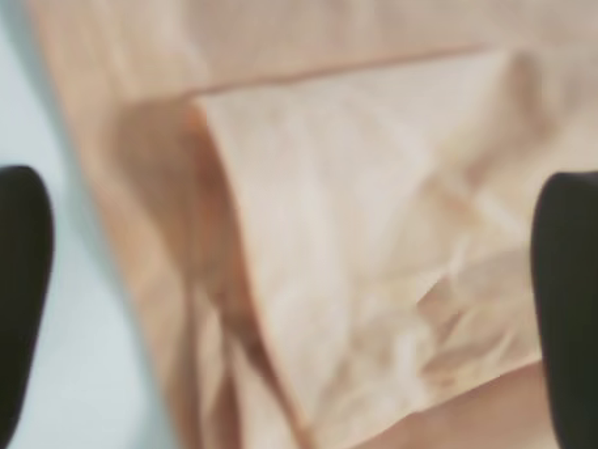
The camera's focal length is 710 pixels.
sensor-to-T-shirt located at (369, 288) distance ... 188 millimetres.
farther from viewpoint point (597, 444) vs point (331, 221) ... Point (331, 221).
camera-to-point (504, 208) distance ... 192 millimetres.
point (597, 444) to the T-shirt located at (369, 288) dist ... 110 millimetres.
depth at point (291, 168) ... 188 millimetres.
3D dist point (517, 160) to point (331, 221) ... 54 millimetres.
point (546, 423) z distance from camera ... 190 millimetres.
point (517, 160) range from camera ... 194 millimetres.
